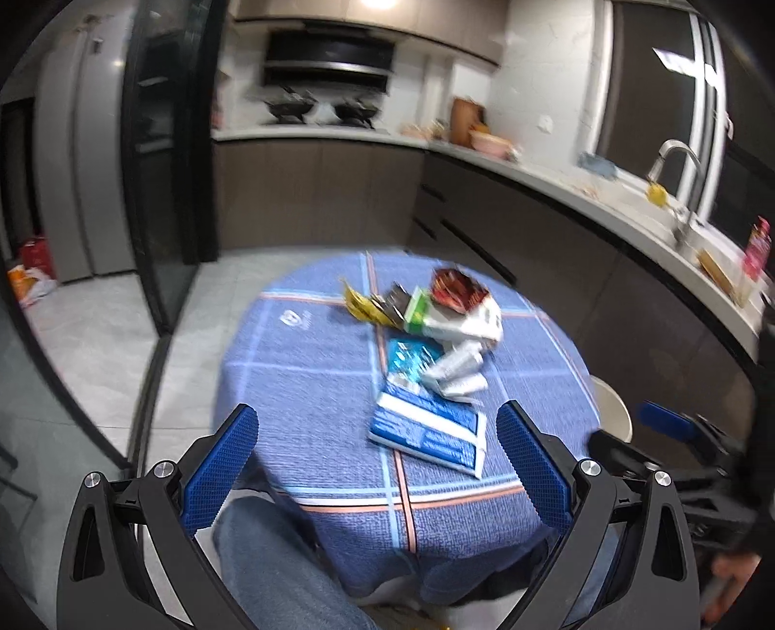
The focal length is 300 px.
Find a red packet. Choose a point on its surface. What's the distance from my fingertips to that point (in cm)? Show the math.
Where the fingertips would meet: pixel (380, 403), depth ≈ 13.1 cm
Red packet: pixel (458, 289), depth ≈ 38.9 cm
Forward = object depth − fingertip depth = 38.9 − 13.1 = 25.8 cm
Right of the fingertips ≈ 10.5 cm
Down from the fingertips ≈ -8.4 cm
Distance = √(forward² + right² + down²) = √(25.8² + 10.5² + (-8.4)²) = 29.1 cm
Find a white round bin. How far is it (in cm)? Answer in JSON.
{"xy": [613, 410], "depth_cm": 51.4}
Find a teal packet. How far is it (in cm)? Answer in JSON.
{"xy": [410, 356], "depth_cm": 39.1}
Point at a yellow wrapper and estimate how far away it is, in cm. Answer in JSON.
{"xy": [361, 303], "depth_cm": 42.5}
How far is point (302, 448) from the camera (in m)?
0.267
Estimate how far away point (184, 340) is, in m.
1.089
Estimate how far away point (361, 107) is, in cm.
150.9
